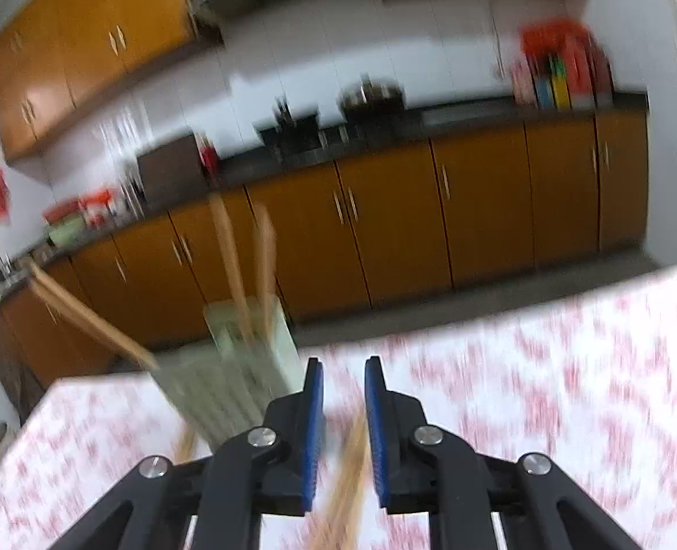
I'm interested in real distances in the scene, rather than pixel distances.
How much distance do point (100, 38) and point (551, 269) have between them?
8.433ft

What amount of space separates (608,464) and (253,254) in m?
1.443

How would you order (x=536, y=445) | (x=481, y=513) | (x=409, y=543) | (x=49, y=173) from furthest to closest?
(x=49, y=173), (x=536, y=445), (x=409, y=543), (x=481, y=513)

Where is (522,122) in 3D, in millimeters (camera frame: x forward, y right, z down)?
(1189, 731, -617)

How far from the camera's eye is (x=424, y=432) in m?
0.077

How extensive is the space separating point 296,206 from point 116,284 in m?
1.053

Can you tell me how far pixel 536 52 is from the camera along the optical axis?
4.504 ft

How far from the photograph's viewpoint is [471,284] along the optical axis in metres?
1.589

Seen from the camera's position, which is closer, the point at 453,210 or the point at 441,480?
the point at 441,480

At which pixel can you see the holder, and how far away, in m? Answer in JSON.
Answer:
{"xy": [234, 367], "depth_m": 0.261}

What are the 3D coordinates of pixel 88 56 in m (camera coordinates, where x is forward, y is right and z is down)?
(1.231, -1.305, -1.147)

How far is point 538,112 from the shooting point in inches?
48.12

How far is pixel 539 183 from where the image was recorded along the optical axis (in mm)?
1292

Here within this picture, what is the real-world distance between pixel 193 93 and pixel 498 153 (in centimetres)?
161.0

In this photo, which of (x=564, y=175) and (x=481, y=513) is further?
(x=564, y=175)

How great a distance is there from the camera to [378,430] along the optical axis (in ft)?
0.271

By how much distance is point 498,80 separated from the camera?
1583 millimetres

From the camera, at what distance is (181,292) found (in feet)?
5.204
